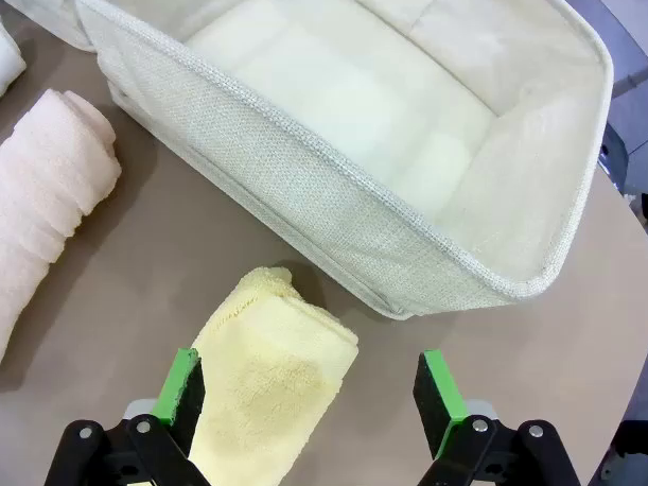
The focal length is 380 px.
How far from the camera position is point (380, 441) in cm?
23.9

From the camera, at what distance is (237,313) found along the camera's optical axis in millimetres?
178

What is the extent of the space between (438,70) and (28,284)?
0.33 meters

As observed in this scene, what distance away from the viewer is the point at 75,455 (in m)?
0.07

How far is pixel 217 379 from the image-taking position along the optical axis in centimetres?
16.9

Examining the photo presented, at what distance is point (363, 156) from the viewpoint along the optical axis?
25.9cm

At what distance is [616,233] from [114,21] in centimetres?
43.7

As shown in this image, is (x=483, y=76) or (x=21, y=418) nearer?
(x=21, y=418)

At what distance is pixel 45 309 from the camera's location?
0.21 metres

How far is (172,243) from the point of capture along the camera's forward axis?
0.23 meters

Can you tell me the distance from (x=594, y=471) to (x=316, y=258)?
0.37m

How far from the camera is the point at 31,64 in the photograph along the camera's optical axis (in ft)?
0.73

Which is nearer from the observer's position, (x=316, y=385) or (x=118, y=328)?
(x=316, y=385)

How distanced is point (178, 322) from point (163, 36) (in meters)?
0.17

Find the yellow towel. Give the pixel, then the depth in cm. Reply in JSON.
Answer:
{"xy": [265, 397], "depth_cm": 16.7}

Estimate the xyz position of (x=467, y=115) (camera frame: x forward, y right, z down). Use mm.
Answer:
(284, 116, -104)

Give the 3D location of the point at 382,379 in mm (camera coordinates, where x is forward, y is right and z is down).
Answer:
(245, 39, 92)

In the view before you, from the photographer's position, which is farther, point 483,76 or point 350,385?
point 483,76
